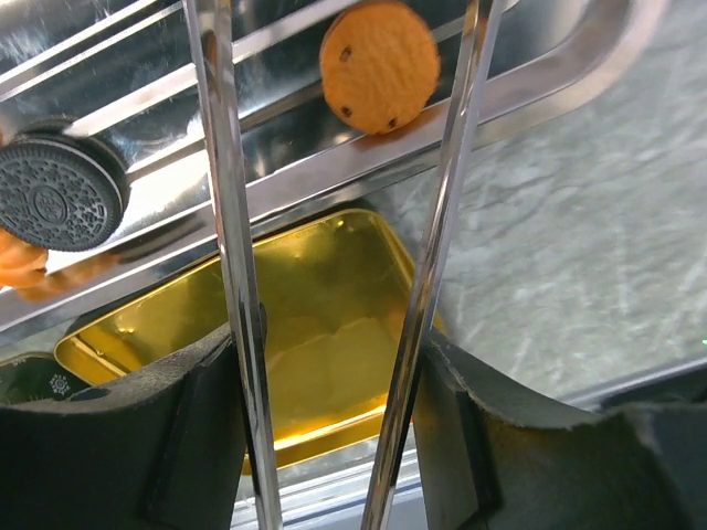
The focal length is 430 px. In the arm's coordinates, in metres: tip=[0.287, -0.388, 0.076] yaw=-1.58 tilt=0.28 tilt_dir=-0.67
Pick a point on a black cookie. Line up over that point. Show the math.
Black cookie: at (57, 199)
Spot straight below the gripper: (317, 228)
Gap right in the picture ≈ -0.095 m
Gap up in the picture ≈ 0.029 m
Picture right, in the arm's axes = (cos(yaw), sin(yaw)) = (cos(-1.58), sin(-1.58)) = (-0.009, -1.000)
Picture up, in the arm's axes = (-sin(yaw), cos(yaw)) = (1.000, -0.009)
Move = gap right · picture right + gap up · picture up = -0.095 · (-0.009, -1.000) + 0.029 · (1.000, -0.009) = (0.030, 0.095) m
New position = tip + move = (0.287, -0.388) + (0.030, 0.095) = (0.317, -0.293) m
Distance to move = √(0.030² + 0.095²) = 0.100 m
Lined up to begin with (within 0.02 m)? 0.100 ≥ 0.02, so no
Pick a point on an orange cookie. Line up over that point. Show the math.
Orange cookie: at (380, 67)
Spot straight below the gripper: (317, 228)
Gap right in the picture ≈ 0.023 m
Gap up in the picture ≈ 0.069 m
Picture right, in the arm's axes = (cos(yaw), sin(yaw)) = (cos(-1.58), sin(-1.58)) = (-0.009, -1.000)
Picture up, in the arm's axes = (-sin(yaw), cos(yaw)) = (1.000, -0.009)
Move = gap right · picture right + gap up · picture up = 0.023 · (-0.009, -1.000) + 0.069 · (1.000, -0.009) = (0.069, -0.024) m
New position = tip + move = (0.287, -0.388) + (0.069, -0.024) = (0.356, -0.412) m
Distance to move = √(0.069² + (-0.024)²) = 0.073 m
Lined up to begin with (within 0.02 m)? 0.073 ≥ 0.02, so no
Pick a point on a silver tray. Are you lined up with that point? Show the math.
Silver tray: at (554, 76)
Spot straight below the gripper: (317, 228)
Gap right in the picture ≈ 0.088 m
Gap up in the picture ≈ 0.065 m
Picture right, in the arm's axes = (cos(yaw), sin(yaw)) = (cos(-1.58), sin(-1.58)) = (-0.009, -1.000)
Picture up, in the arm's axes = (-sin(yaw), cos(yaw)) = (1.000, -0.009)
Move = gap right · picture right + gap up · picture up = 0.088 · (-0.009, -1.000) + 0.065 · (1.000, -0.009) = (0.064, -0.089) m
New position = tip + move = (0.287, -0.388) + (0.064, -0.089) = (0.351, -0.477) m
Distance to move = √(0.064² + (-0.089)²) = 0.110 m
Lined up (within 0.02 m)? 0.110 ≥ 0.02, so no
